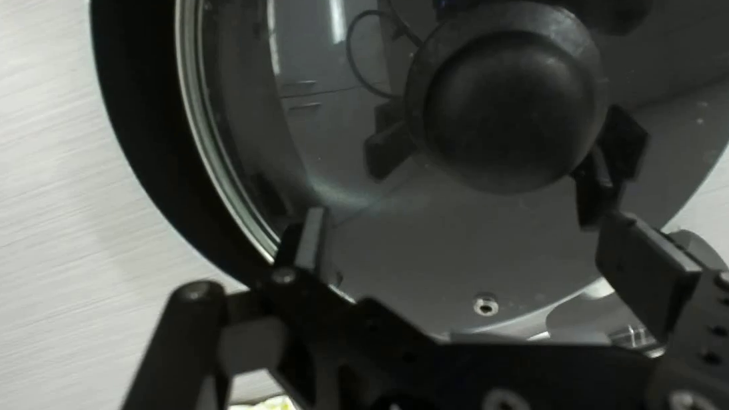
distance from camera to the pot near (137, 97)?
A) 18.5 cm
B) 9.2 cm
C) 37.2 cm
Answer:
A
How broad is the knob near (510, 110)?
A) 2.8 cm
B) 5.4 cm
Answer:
B
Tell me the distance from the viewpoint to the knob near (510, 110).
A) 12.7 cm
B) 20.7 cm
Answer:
A
